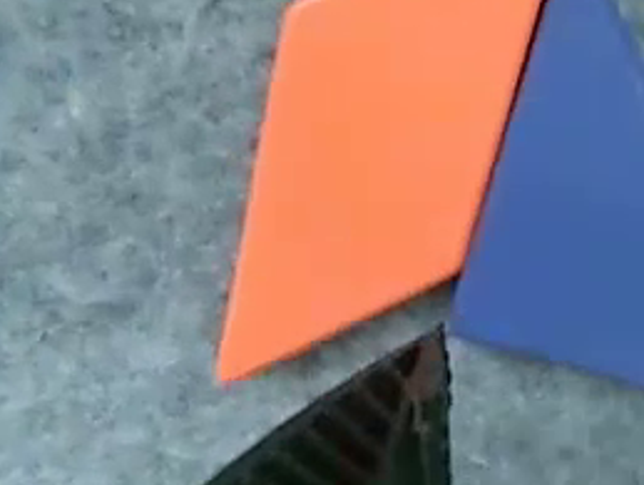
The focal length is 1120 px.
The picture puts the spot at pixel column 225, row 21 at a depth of 0.13 metres.
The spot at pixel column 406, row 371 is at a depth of 0.12 metres.
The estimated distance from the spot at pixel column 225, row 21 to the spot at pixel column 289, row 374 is 0.05 metres.
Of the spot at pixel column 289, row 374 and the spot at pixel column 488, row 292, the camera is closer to the spot at pixel column 488, row 292.
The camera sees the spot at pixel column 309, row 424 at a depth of 0.11 metres.
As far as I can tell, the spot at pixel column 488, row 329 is 0.13 metres from the camera.
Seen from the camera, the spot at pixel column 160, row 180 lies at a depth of 0.14 metres.
